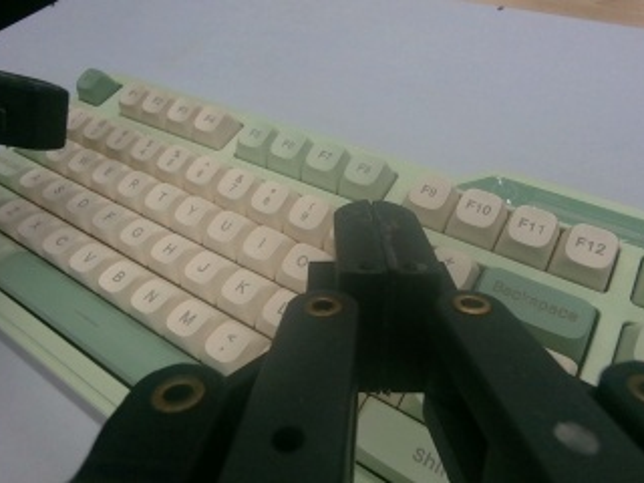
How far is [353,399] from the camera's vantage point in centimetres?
5.7

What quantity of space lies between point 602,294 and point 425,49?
214 mm

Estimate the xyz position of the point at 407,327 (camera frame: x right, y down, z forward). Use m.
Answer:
(0.016, 0.016, 0.081)

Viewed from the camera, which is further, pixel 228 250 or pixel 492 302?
pixel 228 250

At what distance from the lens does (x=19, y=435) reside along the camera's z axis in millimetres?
166

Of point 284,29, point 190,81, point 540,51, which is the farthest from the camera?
point 284,29

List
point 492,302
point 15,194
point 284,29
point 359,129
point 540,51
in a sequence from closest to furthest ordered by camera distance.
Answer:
point 492,302 → point 15,194 → point 359,129 → point 540,51 → point 284,29

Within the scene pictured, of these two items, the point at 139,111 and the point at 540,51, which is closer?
the point at 139,111

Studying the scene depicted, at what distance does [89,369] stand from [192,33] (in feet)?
0.954

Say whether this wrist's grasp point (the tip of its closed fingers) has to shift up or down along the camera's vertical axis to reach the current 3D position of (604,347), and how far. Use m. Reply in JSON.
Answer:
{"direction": "down", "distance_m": 0.023}

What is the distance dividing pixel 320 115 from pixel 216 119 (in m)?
0.076

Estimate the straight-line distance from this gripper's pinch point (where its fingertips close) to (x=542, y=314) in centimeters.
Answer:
5.7

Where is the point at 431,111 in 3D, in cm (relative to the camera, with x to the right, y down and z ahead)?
(6.3, -7.5, 25.0)

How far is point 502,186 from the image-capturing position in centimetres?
16.6

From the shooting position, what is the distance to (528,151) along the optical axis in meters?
0.219

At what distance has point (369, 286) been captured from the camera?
0.265 feet

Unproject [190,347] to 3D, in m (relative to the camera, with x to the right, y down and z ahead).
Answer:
(-0.044, 0.036, 0.149)

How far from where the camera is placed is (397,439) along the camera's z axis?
0.119m

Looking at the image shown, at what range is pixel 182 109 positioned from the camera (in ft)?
0.716

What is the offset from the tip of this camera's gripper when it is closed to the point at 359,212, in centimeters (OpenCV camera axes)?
(-0.4, -1.6, 0.1)

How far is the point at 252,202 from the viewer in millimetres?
176

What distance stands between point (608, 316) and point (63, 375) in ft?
0.597

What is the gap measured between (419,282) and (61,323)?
0.465 ft

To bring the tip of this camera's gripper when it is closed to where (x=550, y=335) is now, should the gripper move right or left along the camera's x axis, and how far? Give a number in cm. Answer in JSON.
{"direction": "right", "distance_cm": 5.4}

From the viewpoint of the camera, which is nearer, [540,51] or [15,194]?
[15,194]

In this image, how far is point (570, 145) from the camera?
21.8cm

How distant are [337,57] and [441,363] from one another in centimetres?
26.9
